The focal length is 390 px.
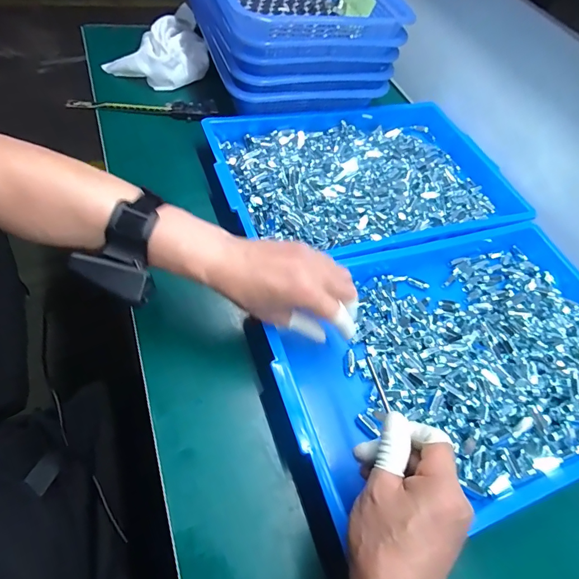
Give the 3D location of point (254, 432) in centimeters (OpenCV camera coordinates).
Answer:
(-3.4, 13.7, 37.7)

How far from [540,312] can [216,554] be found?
433 millimetres

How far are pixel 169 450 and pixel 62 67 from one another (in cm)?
214.1

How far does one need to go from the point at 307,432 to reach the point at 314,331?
9.6 centimetres

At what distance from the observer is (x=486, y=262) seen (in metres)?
0.540

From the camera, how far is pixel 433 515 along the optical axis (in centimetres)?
25.0

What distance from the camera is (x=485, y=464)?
0.371 meters

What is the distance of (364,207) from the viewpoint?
0.543 metres

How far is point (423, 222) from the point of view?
541 millimetres

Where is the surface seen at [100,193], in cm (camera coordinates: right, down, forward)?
(-15.7, -8.0, 32.6)

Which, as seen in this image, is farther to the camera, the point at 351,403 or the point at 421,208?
the point at 421,208

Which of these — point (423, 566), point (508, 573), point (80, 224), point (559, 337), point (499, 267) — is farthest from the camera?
point (499, 267)

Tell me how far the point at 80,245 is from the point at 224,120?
1.096 feet

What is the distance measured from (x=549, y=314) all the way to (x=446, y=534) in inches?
12.74

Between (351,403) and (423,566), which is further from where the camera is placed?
(351,403)

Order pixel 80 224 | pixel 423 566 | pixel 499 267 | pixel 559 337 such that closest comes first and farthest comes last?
pixel 423 566 < pixel 80 224 < pixel 559 337 < pixel 499 267

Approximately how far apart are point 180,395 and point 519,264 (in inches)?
18.53

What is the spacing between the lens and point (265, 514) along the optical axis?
0.337m

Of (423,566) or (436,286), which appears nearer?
(423,566)

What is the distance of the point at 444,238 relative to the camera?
51.2cm

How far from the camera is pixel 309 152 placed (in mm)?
562

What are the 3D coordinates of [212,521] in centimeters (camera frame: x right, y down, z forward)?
(-6.5, 19.4, 33.0)

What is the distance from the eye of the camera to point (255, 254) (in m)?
0.360
